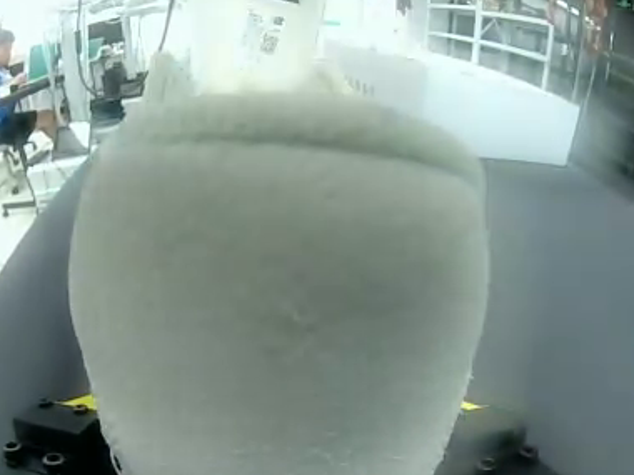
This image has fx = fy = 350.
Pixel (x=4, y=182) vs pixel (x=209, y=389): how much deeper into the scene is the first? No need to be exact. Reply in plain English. Measured from the camera, pixel (x=4, y=182) sits behind pixel (x=209, y=389) by 6 ft.
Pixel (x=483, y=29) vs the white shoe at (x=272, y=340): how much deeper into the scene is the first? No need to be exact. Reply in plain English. Measured from the camera, pixel (x=483, y=29) sits behind the white shoe at (x=272, y=340) by 10 ft.
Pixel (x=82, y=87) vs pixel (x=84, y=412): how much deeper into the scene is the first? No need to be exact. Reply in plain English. Measured from the camera, pixel (x=82, y=87) sits behind pixel (x=84, y=412) by 5 ft.
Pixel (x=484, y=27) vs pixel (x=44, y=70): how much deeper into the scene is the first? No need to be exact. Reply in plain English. Measured from the camera, pixel (x=484, y=27) sits behind pixel (x=44, y=70) by 6 ft.
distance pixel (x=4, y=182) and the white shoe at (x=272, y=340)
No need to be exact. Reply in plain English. Going straight from pixel (x=4, y=182) to the white shoe at (x=272, y=340) covers 11 ft.
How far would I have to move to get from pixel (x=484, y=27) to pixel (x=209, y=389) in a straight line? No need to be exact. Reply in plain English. The actual distance between pixel (x=484, y=27) and pixel (x=209, y=389) is close to 15 ft.
